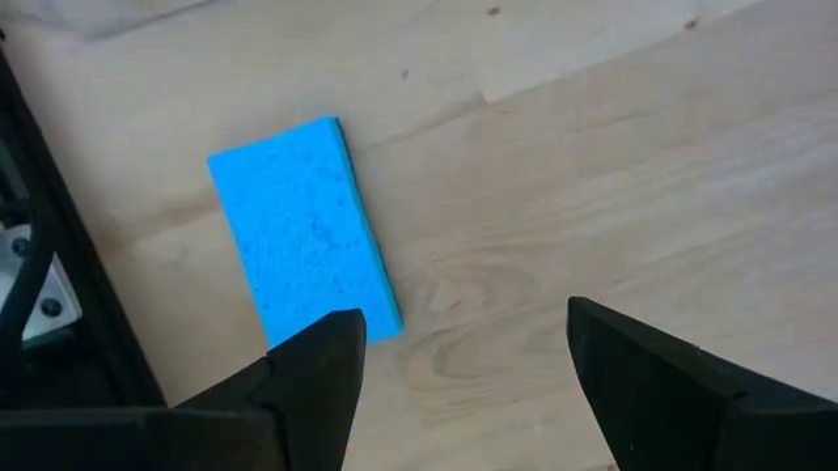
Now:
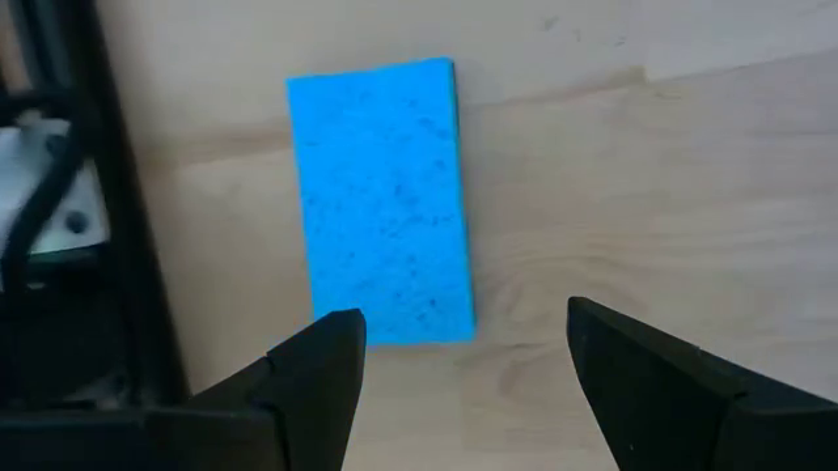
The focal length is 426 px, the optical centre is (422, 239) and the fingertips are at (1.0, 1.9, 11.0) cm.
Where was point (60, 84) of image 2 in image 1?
[17, 198]
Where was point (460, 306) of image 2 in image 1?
[383, 309]
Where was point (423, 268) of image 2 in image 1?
[347, 285]
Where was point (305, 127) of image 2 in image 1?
[230, 191]
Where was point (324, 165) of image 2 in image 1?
[250, 218]
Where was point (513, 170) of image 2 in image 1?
[404, 191]
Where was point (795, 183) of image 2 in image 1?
[617, 160]
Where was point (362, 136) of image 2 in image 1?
[276, 190]
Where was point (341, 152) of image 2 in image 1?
[262, 205]
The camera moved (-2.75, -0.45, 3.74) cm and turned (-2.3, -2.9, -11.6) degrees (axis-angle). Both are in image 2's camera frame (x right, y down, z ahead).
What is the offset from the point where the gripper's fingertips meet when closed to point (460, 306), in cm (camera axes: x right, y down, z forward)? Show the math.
Same point in image 1: (383, 309)
Lens distortion: small
With the camera's turn undone = (383, 309) rotated by (2.3, 2.9, 11.6) degrees = (393, 284)
Shift in x = 393 - 460 = -67 px
Pixels from centre = 393 - 422 = -29 px
Depth = (focal length * move right - pixels from centre * move ahead) / shift = (426 * (-2.75) - (-29) * 3.74) / (-67) = (-1171.5 - (-108.46)) / (-67) = -1063.04 / (-67) = 15.9 cm
Right of the camera = (x - centre x) * depth / focal length = (460 - 422) * 15.9 / 426 = 1.4 cm
Down from the camera = (y - centre y) * depth / focal length = (306 - 239) * 15.9 / 426 = 2.5 cm
From the fingertips = (right, down, depth) - fingertips = (1.4, 2.5, 15.9) - (1.0, 1.9, 11.0) = (0.4, 0.6, 4.9) cm
Is that point where the fingertips would close? no
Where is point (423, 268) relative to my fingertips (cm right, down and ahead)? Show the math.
Same point in image 1: (347, 285)
Lens distortion: small
With the camera's turn undone = (347, 285) rotated by (2.3, 2.9, 11.6) degrees = (363, 254)
Shift in x = 363 - 423 = -60 px
Pixels from centre = 363 - 422 = -59 px
Depth = (focal length * move right - pixels from centre * move ahead) / shift = (426 * (-2.75) - (-59) * 3.74) / (-60) = (-1171.5 - (-220.66)) / (-60) = -950.84 / (-60) = 15.8 cm
Right of the camera = (x - centre x) * depth / focal length = (423 - 422) * 15.8 / 426 = 0.0 cm
Down from the camera = (y - centre y) * depth / focal length = (268 - 239) * 15.8 / 426 = 1.1 cm
From the fingertips = (right, down, depth) - fingertips = (0.0, 1.1, 15.8) - (1.0, 1.9, 11.0) = (-1.0, -0.8, 4.8) cm
Is that point where the fingertips would close? no
